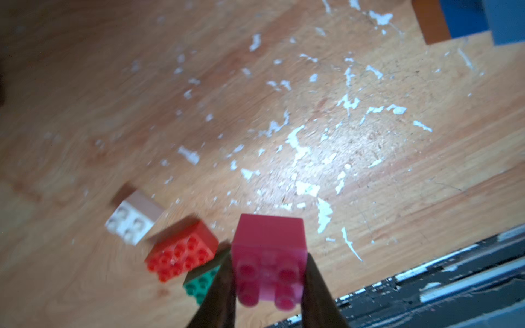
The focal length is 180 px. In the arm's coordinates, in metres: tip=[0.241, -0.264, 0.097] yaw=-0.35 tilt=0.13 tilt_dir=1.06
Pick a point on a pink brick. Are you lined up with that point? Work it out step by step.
Pink brick: at (268, 256)
Going straight down, the gripper lands at: (265, 262)
Offset right in the image ≈ 0.001 m
Offset up in the image ≈ 0.014 m
Image right, in the arm's axes = (cos(yaw), sin(yaw)) = (cos(-0.35), sin(-0.35)) = (0.939, -0.343)
Image up, in the arm's axes = (-sin(yaw), cos(yaw)) = (0.343, 0.939)
Move = offset right * image right + offset up * image up = 0.001 * (0.939, -0.343) + 0.014 * (0.343, 0.939) = (0.006, 0.013) m
Target = tip + move = (0.241, -0.264) + (0.006, 0.013) = (0.247, -0.251) m
Distance to move = sqrt(0.006^2 + 0.013^2) = 0.014 m
Lined up (within 0.02 m)? 0.014 < 0.02, so yes
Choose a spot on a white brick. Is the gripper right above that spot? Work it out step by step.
White brick: at (130, 221)
Going straight down, the gripper lands at: (265, 262)
Offset right in the image ≈ -0.118 m
Offset up in the image ≈ -0.023 m, after correcting for the viewing angle (in raw pixels, the point is above the landing spot)
Image right, in the arm's axes = (cos(yaw), sin(yaw)) = (cos(-0.35), sin(-0.35)) = (0.939, -0.343)
Image up, in the arm's axes = (-sin(yaw), cos(yaw)) = (0.343, 0.939)
Move = offset right * image right + offset up * image up = -0.118 * (0.939, -0.343) + (-0.023) * (0.343, 0.939) = (-0.119, 0.019) m
Target = tip + move = (0.241, -0.264) + (-0.119, 0.019) = (0.122, -0.245) m
Distance to move = sqrt((-0.119)^2 + 0.019^2) = 0.121 m
Lined up (within 0.02 m)? 0.121 >= 0.02, so no
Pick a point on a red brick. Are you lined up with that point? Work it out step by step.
Red brick: at (182, 252)
Going straight down, the gripper lands at: (265, 262)
Offset right in the image ≈ -0.078 m
Offset up in the image ≈ -0.056 m, after correcting for the viewing angle (in raw pixels, the point is above the landing spot)
Image right, in the arm's axes = (cos(yaw), sin(yaw)) = (cos(-0.35), sin(-0.35)) = (0.939, -0.343)
Image up, in the arm's axes = (-sin(yaw), cos(yaw)) = (0.343, 0.939)
Move = offset right * image right + offset up * image up = -0.078 * (0.939, -0.343) + (-0.056) * (0.343, 0.939) = (-0.092, -0.026) m
Target = tip + move = (0.241, -0.264) + (-0.092, -0.026) = (0.149, -0.290) m
Distance to move = sqrt((-0.092)^2 + (-0.026)^2) = 0.096 m
Lined up (within 0.02 m)? 0.096 >= 0.02, so no
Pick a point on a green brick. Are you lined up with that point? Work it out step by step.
Green brick: at (201, 283)
Going straight down, the gripper lands at: (265, 262)
Offset right in the image ≈ -0.065 m
Offset up in the image ≈ -0.096 m
Image right, in the arm's axes = (cos(yaw), sin(yaw)) = (cos(-0.35), sin(-0.35)) = (0.939, -0.343)
Image up, in the arm's axes = (-sin(yaw), cos(yaw)) = (0.343, 0.939)
Move = offset right * image right + offset up * image up = -0.065 * (0.939, -0.343) + (-0.096) * (0.343, 0.939) = (-0.094, -0.068) m
Target = tip + move = (0.241, -0.264) + (-0.094, -0.068) = (0.147, -0.332) m
Distance to move = sqrt((-0.094)^2 + (-0.068)^2) = 0.116 m
Lined up (within 0.02 m)? 0.116 >= 0.02, so no
